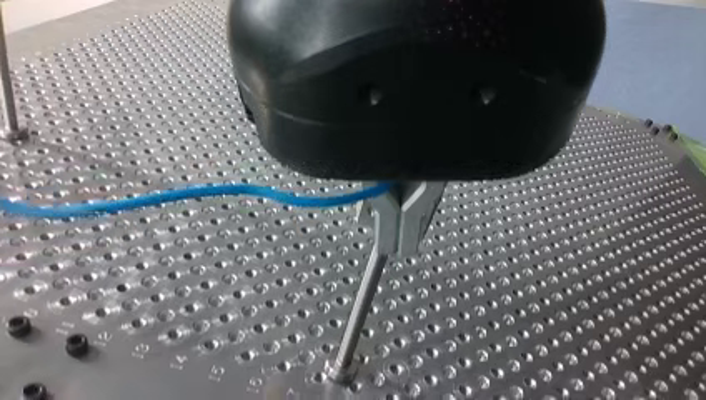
Compared with the thin post seen at 362,322, is point 621,354 farther from the camera? (yes/no) Answer: Yes
Camera distance of point 680,267 in metres? Round it. Answer in a sentence. Answer: In this image, the depth of point 680,267 is roughly 0.45m.
Can you measure point 7,350 to the thin post seen at 362,322 in metres? Round it. Answer in a sentence. Answer: distance from point 7,350 to the thin post seen at 362,322 is roughly 0.17m
Say which is nearer to the lens: point 641,72 or point 7,350. Answer in a sentence. Answer: Between point 641,72 and point 7,350, the one more in the foreground is point 7,350.
I wonder if point 472,367 is further away from the camera than point 69,340. (yes/no) Answer: Yes
Need depth of point 313,362 from the camera. I need it in metres. Round it. Answer in a sentence. Answer: The z-distance from the camera to point 313,362 is 0.27m.
